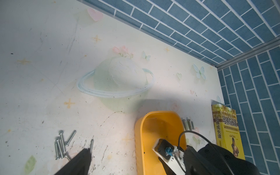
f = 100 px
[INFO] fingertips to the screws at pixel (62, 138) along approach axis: 101 millimetres.
